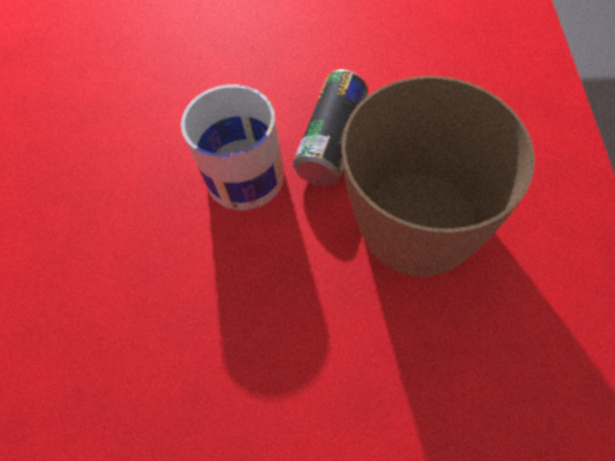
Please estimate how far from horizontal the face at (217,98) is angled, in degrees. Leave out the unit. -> 90
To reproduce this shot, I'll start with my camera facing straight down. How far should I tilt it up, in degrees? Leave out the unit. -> 28
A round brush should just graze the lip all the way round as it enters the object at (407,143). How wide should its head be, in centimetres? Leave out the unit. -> 16
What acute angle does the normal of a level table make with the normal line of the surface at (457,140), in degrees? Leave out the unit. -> 81
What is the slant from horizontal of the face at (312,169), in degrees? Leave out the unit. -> 90
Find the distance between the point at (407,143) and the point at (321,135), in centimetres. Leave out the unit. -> 9
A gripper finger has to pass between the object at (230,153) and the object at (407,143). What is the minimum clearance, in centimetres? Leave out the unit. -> 8
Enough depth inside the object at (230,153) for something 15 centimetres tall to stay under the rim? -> No
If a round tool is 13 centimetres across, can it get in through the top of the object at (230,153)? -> No
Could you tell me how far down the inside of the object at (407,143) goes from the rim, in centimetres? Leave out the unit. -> 13
